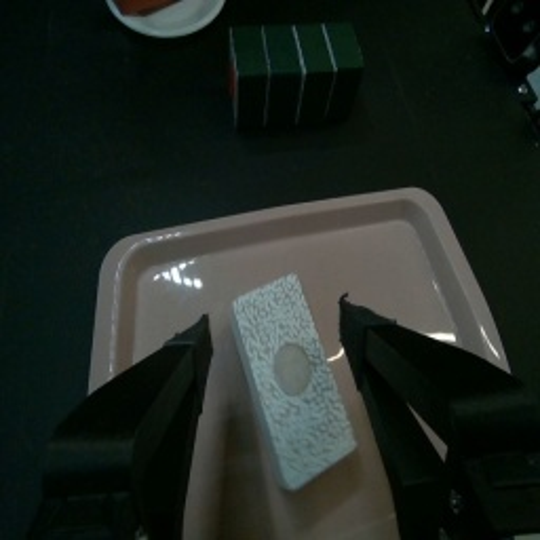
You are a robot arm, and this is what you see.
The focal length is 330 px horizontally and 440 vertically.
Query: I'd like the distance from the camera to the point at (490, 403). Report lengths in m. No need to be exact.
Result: 0.07 meters
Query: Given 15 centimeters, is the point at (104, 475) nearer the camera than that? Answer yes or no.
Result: yes
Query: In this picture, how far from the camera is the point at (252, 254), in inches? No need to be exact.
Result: 8 inches
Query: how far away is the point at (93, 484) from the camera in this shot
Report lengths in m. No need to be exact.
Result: 0.07 meters
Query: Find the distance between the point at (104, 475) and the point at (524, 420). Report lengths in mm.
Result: 91 millimeters
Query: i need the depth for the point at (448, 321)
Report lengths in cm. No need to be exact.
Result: 21 centimeters
